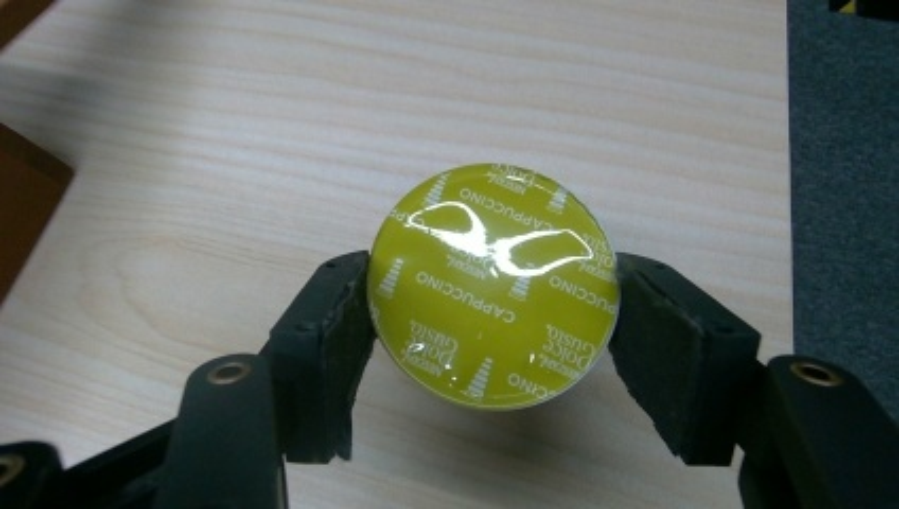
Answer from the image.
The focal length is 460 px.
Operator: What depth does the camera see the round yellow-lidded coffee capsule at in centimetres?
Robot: approximately 9 cm
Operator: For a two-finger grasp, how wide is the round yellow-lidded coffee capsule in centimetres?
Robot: approximately 5 cm
